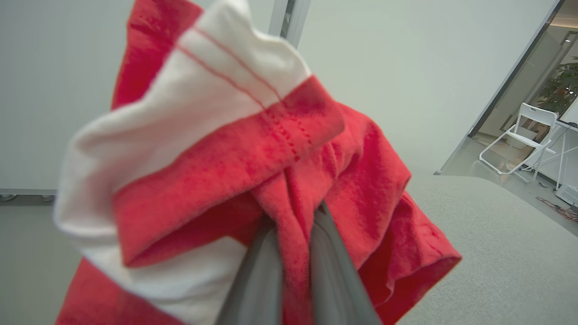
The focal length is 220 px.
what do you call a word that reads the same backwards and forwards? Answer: a palindrome
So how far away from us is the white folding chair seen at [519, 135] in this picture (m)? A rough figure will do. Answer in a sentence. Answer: Relative to the camera, the white folding chair seen at [519, 135] sits at a depth of 2.46 m.
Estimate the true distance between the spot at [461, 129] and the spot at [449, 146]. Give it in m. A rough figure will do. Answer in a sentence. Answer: distance from the spot at [461, 129] to the spot at [449, 146] is roughly 0.10 m
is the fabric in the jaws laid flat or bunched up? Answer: It's bunched up.
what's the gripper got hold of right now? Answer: a red and white cloth
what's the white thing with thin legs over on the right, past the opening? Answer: a folding chair
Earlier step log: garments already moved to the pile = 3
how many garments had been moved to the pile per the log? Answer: 3 garments had been moved to the pile.
